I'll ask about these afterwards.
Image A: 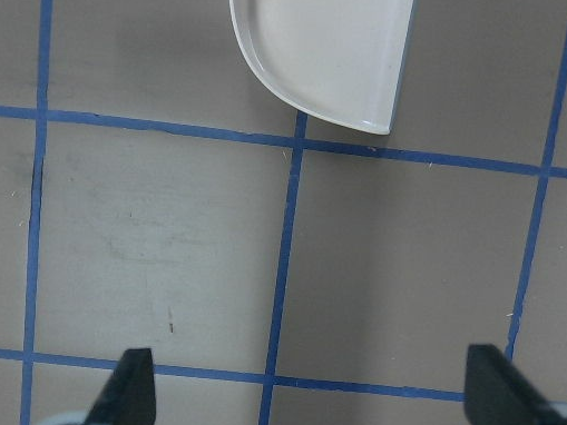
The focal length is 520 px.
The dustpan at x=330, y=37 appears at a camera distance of 0.48 m.
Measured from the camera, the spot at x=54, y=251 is 0.49 m away.
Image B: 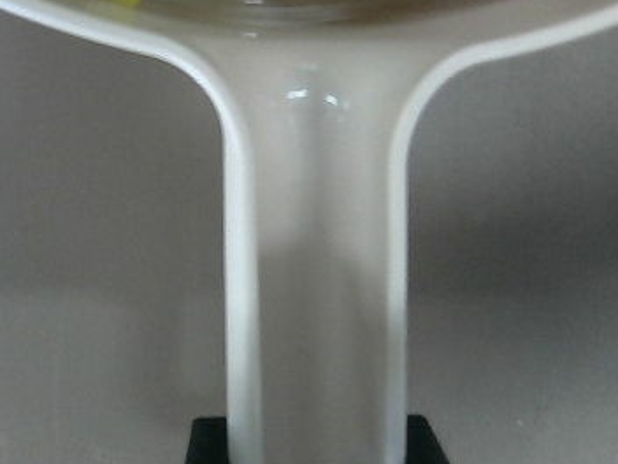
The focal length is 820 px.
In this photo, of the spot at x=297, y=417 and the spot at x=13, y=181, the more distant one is the spot at x=13, y=181.
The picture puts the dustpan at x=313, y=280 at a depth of 0.15 m.
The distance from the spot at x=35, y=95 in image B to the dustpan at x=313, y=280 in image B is 0.10 m.
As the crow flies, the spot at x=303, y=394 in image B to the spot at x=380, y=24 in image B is 0.08 m.
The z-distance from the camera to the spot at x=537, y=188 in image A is 0.51 m.
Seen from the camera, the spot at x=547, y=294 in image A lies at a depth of 0.52 m.
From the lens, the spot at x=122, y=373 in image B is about 0.22 m away.
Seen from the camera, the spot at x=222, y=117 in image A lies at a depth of 0.49 m.
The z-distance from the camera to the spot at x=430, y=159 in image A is 0.50 m.
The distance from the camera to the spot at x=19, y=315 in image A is 0.50 m.
